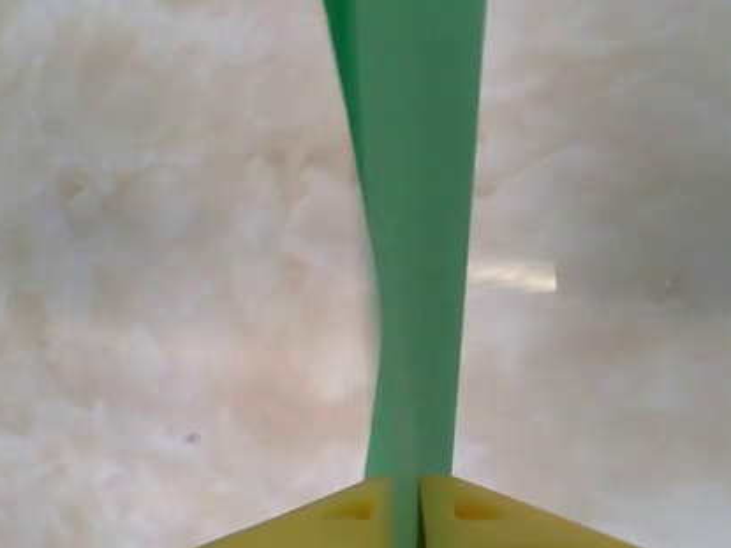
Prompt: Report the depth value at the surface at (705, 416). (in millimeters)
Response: approx. 173 mm

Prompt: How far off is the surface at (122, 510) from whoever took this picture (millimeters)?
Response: approx. 259 mm

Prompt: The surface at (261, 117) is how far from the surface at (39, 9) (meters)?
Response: approx. 0.120 m

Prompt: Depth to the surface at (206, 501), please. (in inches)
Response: approx. 9.5 in

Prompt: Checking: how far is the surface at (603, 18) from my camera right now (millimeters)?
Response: approx. 185 mm

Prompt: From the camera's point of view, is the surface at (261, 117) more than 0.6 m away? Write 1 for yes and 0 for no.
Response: 0

